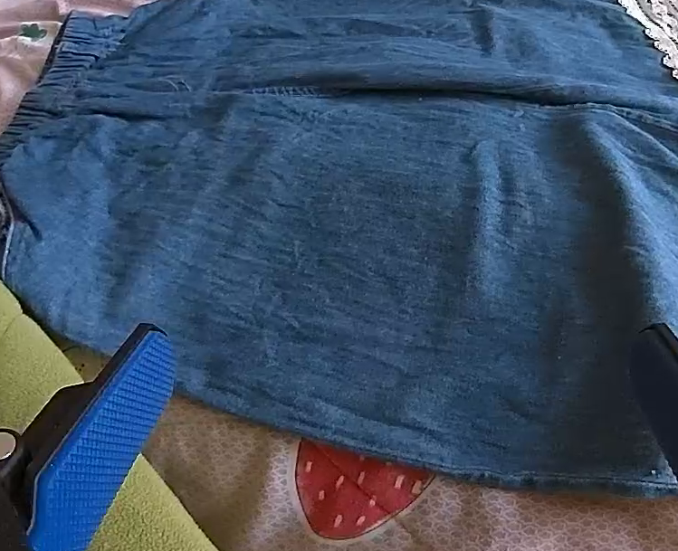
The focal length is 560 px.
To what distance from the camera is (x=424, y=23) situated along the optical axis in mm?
366

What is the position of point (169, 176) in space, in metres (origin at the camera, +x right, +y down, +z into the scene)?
(-0.093, -0.051, 0.293)

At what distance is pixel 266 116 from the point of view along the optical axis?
1.017ft

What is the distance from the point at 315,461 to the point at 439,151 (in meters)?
0.16

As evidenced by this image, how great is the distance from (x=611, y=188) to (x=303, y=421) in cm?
17.2

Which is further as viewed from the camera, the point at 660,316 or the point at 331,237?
the point at 331,237

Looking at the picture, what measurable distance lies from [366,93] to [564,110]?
11.7 centimetres

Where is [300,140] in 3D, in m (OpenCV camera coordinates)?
(-0.021, -0.072, 0.294)

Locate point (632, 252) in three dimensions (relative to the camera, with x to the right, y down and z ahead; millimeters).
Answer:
(123, -6, 213)

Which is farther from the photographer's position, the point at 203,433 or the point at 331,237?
the point at 331,237

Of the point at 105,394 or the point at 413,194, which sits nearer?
the point at 105,394

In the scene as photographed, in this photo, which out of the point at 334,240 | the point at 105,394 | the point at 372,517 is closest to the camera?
the point at 105,394

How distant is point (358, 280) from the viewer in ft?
0.81

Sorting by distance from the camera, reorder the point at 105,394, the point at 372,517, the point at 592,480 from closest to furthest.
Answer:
the point at 105,394, the point at 592,480, the point at 372,517

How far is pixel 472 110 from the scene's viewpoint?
29.5 centimetres

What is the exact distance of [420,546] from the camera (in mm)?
195

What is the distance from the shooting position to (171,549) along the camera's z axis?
0.598 ft

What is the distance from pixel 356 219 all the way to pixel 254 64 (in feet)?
0.50

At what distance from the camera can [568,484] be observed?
0.609 ft

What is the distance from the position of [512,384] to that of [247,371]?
108mm

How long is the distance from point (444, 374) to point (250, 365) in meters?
0.08

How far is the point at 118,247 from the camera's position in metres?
0.27

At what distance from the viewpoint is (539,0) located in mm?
370
